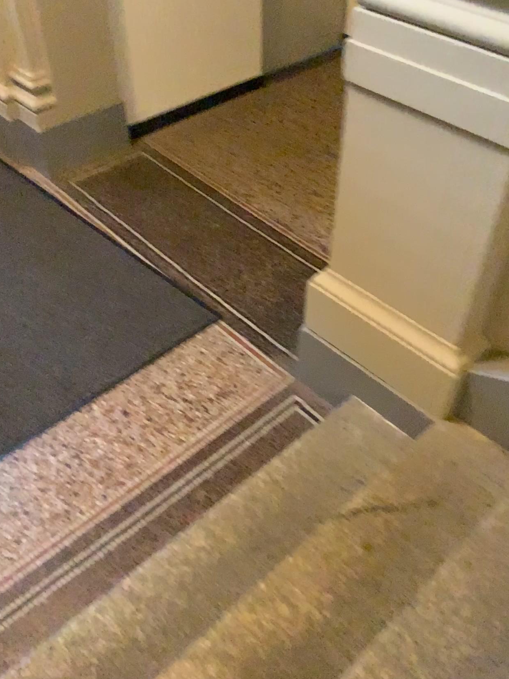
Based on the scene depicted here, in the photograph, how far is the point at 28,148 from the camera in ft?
11.9

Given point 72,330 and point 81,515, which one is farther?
point 72,330

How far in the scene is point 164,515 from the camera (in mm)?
2150

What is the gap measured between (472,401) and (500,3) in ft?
3.58

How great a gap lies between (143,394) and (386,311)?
1014 mm

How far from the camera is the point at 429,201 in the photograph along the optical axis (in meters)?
1.74

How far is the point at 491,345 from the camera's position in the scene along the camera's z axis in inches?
77.0

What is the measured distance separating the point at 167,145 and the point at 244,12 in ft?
3.49

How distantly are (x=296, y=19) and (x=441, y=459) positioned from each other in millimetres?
3720

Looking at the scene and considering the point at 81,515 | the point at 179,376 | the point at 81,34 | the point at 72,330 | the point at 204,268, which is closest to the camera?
the point at 81,515

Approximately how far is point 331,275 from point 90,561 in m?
1.19

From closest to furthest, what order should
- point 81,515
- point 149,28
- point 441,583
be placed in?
1. point 441,583
2. point 81,515
3. point 149,28

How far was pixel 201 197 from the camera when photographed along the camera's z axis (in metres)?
3.55

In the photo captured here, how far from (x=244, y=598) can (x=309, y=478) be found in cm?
48

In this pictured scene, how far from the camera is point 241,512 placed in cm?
201

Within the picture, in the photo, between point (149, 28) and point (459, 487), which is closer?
point (459, 487)

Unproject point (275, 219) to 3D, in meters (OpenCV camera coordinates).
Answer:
(0.11, -0.62, 3.40)

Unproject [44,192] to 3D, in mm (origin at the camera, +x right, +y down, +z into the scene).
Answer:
(-1137, -799, 3581)

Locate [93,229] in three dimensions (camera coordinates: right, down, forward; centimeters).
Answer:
(-81, -56, 332)

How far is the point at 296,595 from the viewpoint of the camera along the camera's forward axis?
5.49 ft

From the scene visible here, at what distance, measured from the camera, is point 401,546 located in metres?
1.76

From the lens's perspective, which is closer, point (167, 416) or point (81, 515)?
point (81, 515)

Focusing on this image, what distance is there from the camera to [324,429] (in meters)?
2.24
